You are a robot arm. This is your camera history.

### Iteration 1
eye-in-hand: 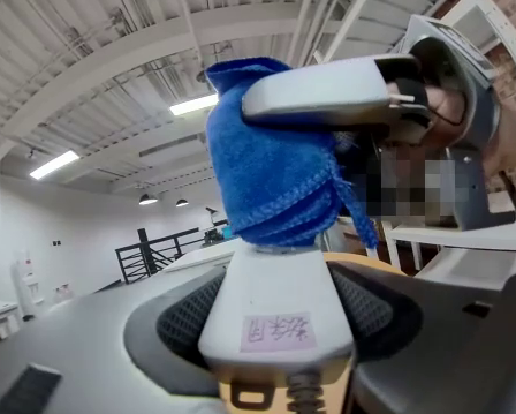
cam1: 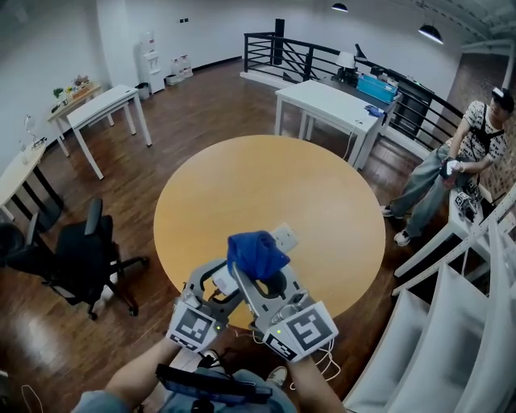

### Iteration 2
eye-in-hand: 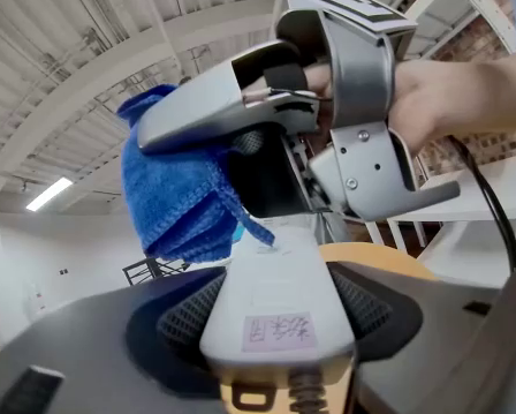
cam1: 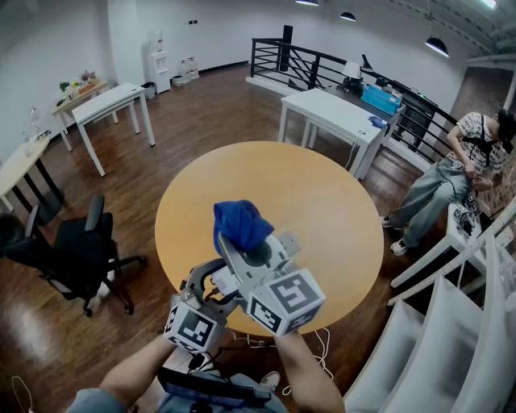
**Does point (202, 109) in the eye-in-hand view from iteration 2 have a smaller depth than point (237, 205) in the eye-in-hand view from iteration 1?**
yes

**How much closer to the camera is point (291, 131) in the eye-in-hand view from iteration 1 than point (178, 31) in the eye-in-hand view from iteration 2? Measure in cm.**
87 centimetres

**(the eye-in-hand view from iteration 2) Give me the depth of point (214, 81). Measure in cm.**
6 centimetres

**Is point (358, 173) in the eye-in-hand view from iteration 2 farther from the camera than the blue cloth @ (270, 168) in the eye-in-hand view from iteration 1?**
no

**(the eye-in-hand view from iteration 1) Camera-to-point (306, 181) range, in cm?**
8 centimetres

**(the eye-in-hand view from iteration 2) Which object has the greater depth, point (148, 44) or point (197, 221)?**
point (148, 44)

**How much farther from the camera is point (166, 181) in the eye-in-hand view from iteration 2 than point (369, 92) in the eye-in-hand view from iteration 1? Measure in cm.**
2 centimetres

